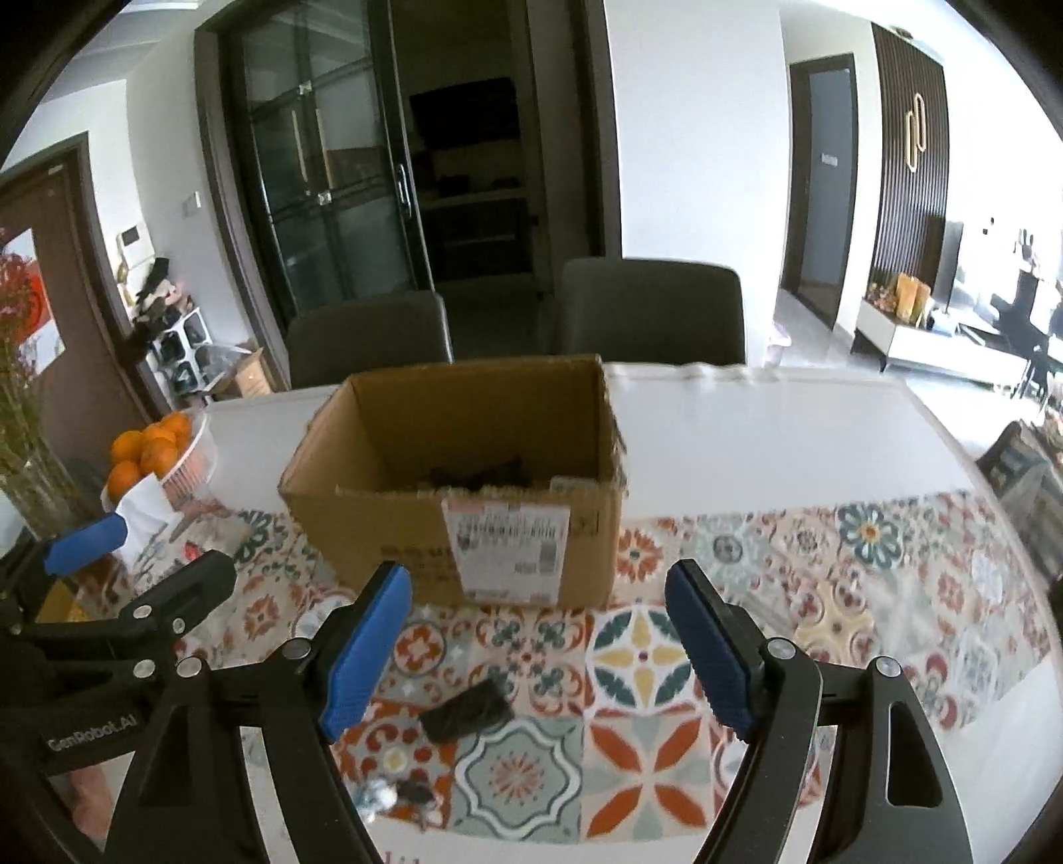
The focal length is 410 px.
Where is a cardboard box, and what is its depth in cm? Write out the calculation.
Pixel: (345, 460)
Endpoints: (451, 365), (451, 605)
Apparent size = 605 − 365 = 240 px
Physical size ≈ 20.4 cm
Distance = focal length × physical size ÷ apparent size = 410 × 20.4 ÷ 240 = 34.9 cm
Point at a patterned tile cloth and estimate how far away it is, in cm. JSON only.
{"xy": [614, 748], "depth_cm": 23.4}
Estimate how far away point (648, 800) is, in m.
0.200
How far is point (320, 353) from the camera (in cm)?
69.5
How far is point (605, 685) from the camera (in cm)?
27.4
